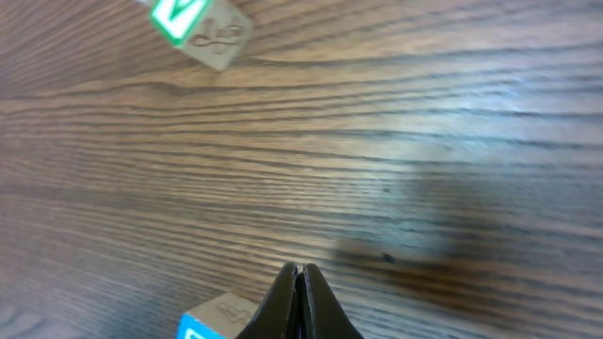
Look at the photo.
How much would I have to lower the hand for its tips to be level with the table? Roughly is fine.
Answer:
I'd estimate 36 mm.
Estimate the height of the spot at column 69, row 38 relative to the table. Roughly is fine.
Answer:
Its height is 0 mm.
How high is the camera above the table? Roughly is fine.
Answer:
The camera is at 124 mm.
